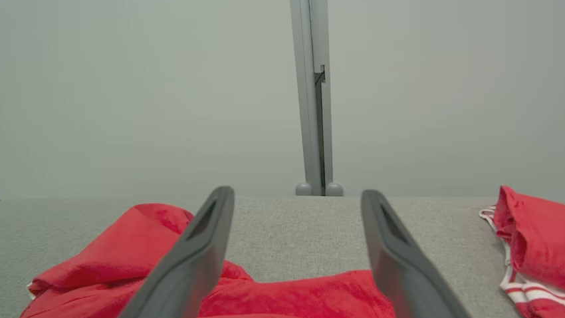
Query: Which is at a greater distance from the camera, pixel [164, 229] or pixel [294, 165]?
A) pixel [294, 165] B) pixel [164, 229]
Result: A
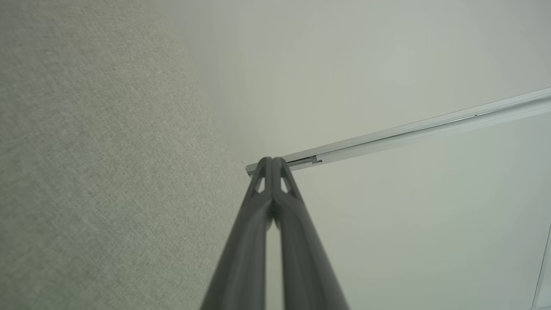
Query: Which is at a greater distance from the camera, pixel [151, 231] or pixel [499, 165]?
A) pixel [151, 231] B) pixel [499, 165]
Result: B
